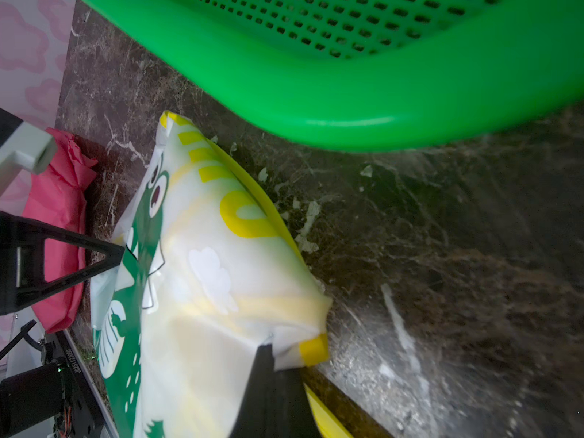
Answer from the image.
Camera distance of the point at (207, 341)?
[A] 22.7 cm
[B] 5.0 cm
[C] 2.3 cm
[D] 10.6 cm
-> [D]
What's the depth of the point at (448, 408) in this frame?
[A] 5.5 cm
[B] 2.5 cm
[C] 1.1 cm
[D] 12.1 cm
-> [D]
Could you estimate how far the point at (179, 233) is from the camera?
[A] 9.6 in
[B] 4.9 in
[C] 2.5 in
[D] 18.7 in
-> [B]
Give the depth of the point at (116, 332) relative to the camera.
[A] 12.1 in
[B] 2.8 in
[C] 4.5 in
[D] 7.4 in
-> [D]
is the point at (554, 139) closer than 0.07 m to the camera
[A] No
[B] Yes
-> [A]
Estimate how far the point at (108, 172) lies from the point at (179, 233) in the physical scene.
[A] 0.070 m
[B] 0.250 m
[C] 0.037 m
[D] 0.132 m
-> [B]
